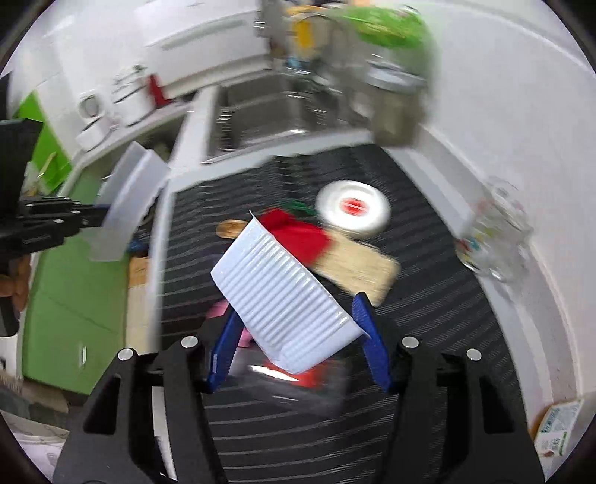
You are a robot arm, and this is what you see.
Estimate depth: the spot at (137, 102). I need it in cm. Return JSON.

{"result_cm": 87.4}

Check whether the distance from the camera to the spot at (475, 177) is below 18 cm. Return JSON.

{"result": false}

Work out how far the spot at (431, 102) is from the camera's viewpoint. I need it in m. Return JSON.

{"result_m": 0.317}

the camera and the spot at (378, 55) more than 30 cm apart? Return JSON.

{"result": true}

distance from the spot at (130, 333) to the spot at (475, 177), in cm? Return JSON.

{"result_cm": 169.0}

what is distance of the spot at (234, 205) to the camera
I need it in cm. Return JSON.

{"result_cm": 36.5}

